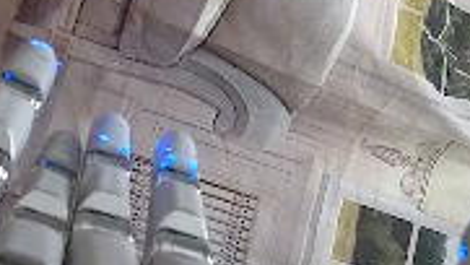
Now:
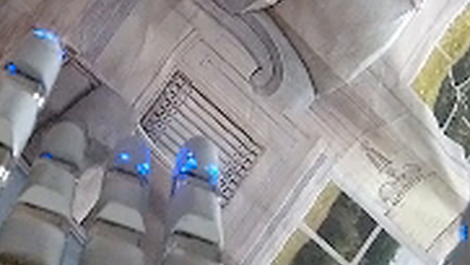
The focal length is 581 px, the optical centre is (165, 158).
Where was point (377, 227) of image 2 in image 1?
[415, 227]
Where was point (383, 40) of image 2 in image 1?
[341, 23]
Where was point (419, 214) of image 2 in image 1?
[453, 192]
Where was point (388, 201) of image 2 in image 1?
[414, 193]
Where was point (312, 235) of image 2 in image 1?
out of view
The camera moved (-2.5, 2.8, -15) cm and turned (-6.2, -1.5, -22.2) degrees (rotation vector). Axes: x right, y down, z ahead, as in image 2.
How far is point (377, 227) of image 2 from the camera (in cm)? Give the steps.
Same point in image 1: (415, 227)
Lens distortion: small, but non-square pixels can throw off triangulation
Estimated depth ≈ 98.2 cm
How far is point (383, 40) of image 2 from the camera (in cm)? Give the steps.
Same point in image 1: (341, 23)
Lens distortion: small, but non-square pixels can throw off triangulation
Estimated depth ≈ 82.7 cm
